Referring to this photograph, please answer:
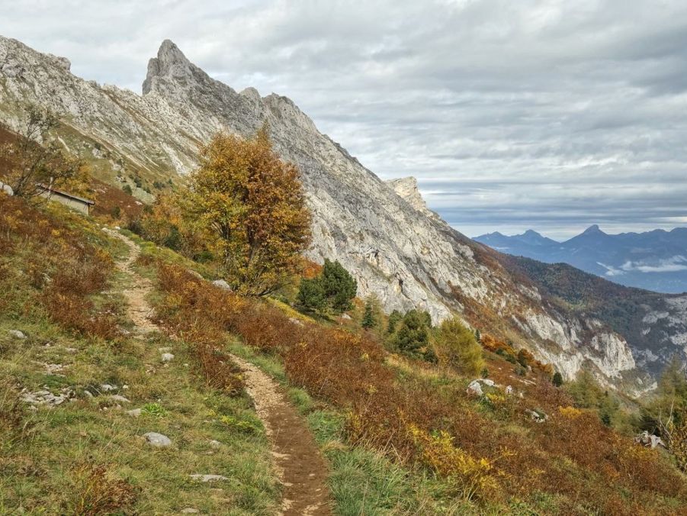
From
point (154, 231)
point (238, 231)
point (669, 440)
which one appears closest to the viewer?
point (669, 440)

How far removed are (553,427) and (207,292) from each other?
14.3 metres

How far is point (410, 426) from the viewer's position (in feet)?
33.0

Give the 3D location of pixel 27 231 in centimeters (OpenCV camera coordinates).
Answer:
(-1236, -103, 1602)

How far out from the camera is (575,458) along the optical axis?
42.6ft

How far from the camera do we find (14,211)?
57.5ft

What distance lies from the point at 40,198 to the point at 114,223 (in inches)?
523

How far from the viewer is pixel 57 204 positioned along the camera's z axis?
28.9 metres

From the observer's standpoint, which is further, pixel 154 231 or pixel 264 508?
pixel 154 231

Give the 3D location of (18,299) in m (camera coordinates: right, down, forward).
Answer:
(-8.54, 1.09, 10.78)

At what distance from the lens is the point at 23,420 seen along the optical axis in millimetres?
6021

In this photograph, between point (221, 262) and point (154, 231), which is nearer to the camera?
point (221, 262)

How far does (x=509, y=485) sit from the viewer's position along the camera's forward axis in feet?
30.5

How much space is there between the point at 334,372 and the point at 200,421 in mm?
5417

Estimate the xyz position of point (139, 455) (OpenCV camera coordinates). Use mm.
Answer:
(-3133, 3025, 6348)

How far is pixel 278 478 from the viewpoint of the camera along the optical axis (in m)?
7.25

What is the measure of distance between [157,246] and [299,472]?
27.0 m

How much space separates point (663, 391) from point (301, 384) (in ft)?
151

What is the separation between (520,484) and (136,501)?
806 centimetres

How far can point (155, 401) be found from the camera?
8.76m

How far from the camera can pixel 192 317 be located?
14571 millimetres

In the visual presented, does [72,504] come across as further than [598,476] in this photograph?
No

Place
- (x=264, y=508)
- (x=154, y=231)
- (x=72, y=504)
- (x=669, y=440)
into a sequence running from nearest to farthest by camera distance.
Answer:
(x=72, y=504) → (x=264, y=508) → (x=669, y=440) → (x=154, y=231)
